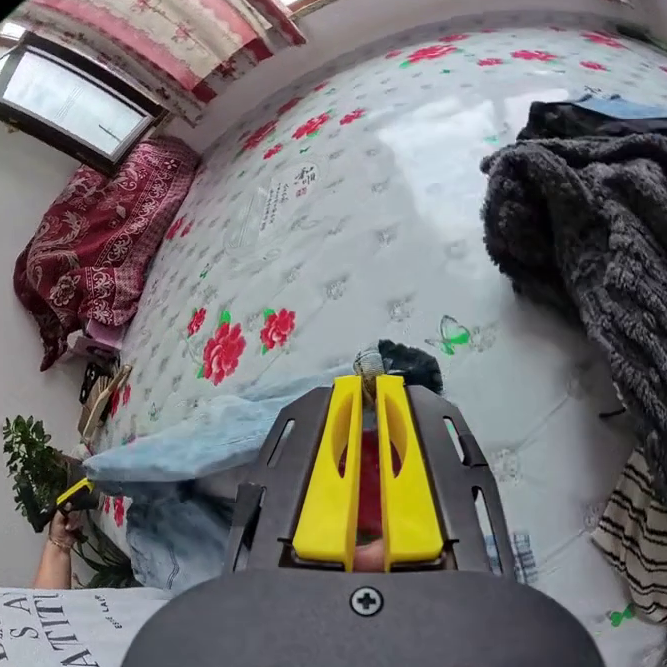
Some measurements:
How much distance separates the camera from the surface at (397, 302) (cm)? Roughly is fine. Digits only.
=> 36
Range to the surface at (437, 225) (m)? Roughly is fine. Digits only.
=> 0.38
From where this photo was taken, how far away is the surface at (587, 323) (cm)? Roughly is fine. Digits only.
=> 16
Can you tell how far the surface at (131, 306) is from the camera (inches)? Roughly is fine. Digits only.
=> 41
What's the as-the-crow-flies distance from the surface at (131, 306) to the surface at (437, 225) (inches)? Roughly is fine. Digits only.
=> 48
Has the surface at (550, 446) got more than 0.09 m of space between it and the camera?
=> Yep
